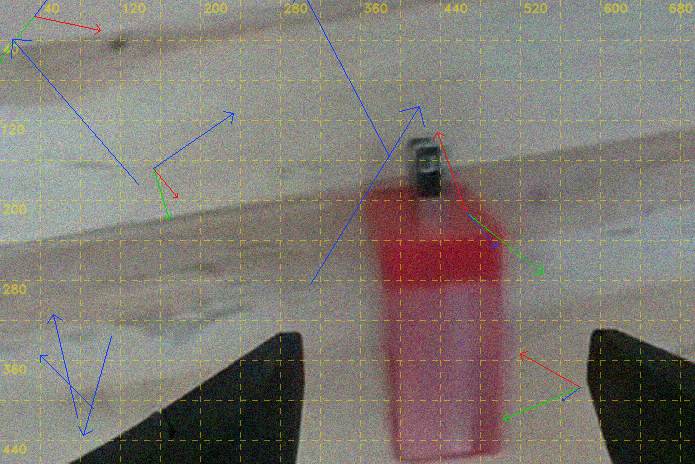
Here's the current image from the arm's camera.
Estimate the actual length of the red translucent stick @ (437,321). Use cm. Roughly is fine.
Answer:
8 centimetres
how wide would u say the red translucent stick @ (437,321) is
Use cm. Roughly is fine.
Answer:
3 centimetres
